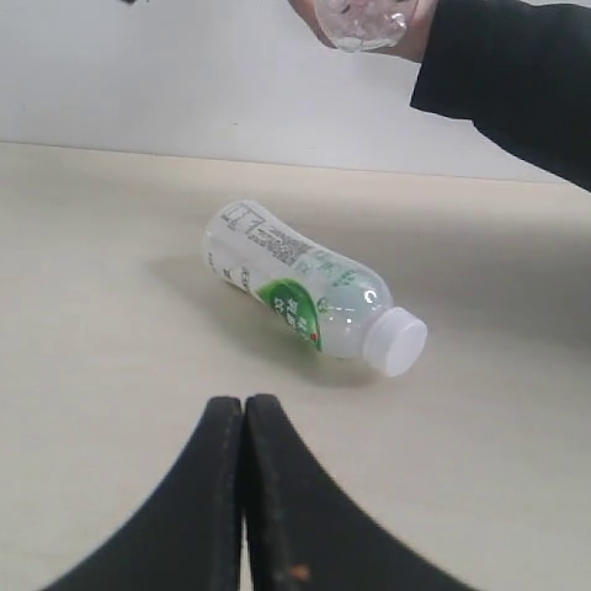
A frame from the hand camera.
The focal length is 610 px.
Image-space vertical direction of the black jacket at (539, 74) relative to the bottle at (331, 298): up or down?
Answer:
Up.
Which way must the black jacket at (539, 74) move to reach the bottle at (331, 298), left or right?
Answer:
Left.
